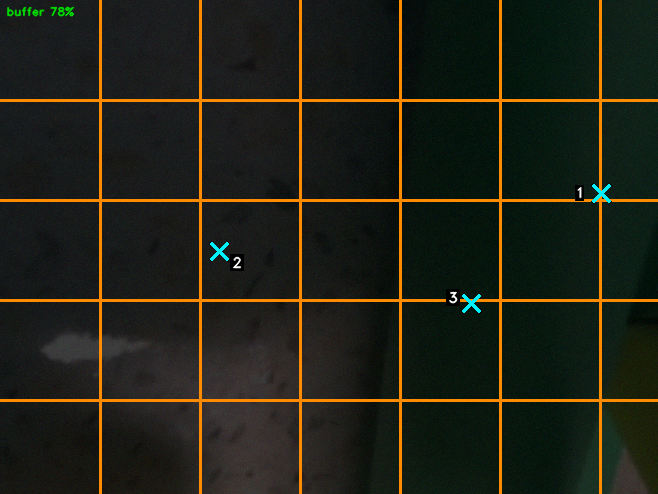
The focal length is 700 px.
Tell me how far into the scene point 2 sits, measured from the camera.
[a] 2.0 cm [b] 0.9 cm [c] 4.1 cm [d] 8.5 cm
[d]
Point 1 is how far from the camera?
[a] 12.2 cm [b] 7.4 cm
[b]
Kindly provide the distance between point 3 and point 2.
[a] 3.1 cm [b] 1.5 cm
[a]
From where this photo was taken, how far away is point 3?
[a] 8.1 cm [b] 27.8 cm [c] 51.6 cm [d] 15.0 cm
[a]
